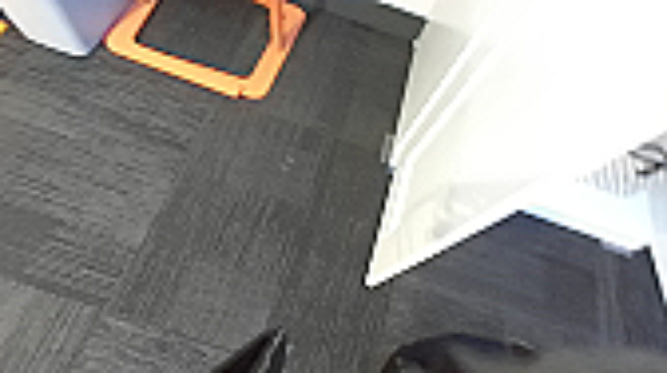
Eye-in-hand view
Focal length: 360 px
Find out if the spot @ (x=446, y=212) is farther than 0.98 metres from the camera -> nope
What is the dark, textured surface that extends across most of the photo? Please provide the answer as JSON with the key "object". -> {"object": "carpeted floor"}
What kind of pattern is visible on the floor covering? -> The floor covering has a pattern of fine streaks, arranged in rectangular sections.
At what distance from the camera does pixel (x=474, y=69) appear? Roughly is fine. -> roughly 0.71 metres
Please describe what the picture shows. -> The picture shows a tilted, downward view of an indoor floor with an orange frame-like object near the top, a large white object on the right, and dark shapes along the bottom edge.
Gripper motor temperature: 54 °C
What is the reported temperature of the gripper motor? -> The reported gripper motor temperature is 54 °C.
